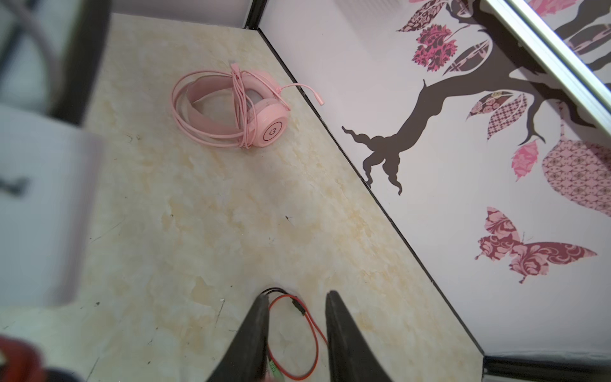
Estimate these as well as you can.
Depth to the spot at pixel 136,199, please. approx. 322 mm
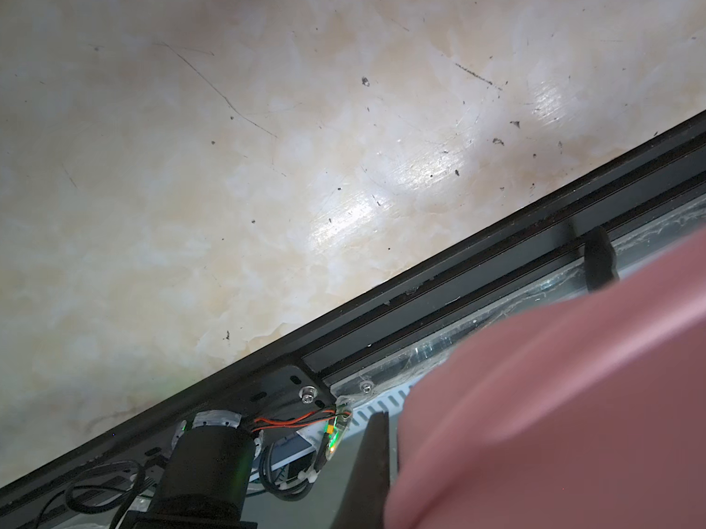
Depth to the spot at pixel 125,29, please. approx. 163 mm
